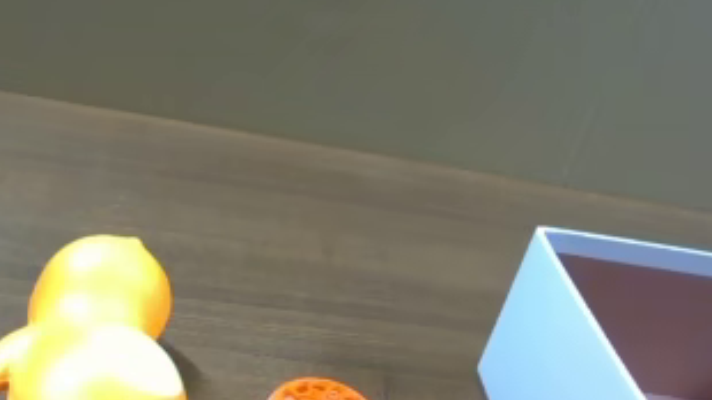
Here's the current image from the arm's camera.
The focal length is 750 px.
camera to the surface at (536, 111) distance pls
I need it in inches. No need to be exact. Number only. 25
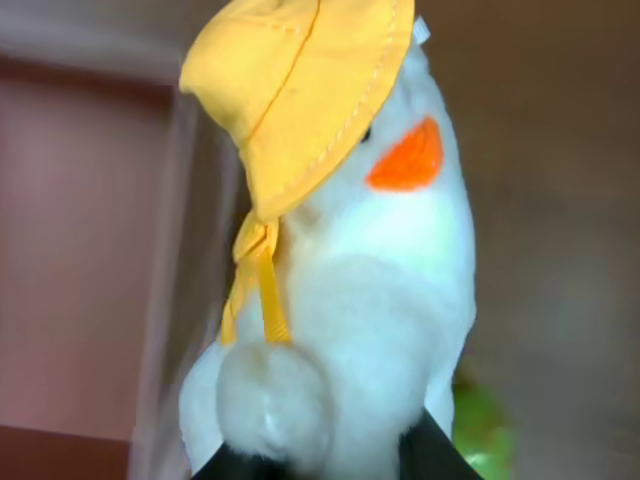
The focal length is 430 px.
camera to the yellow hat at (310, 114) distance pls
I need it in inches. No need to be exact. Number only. 3
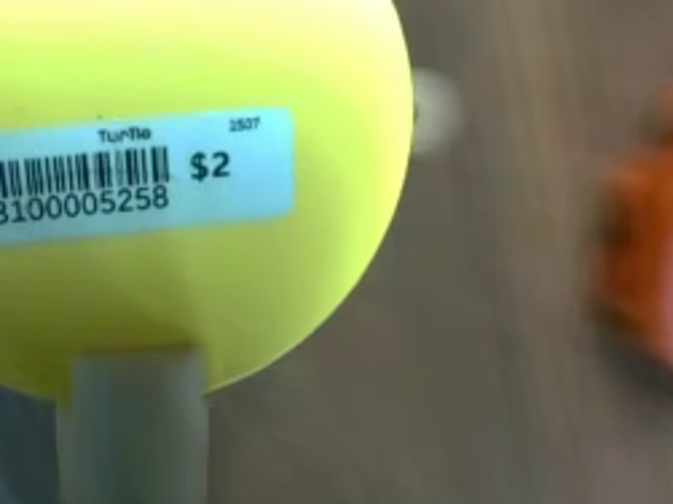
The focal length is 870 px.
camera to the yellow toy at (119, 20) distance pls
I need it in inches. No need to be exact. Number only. 3
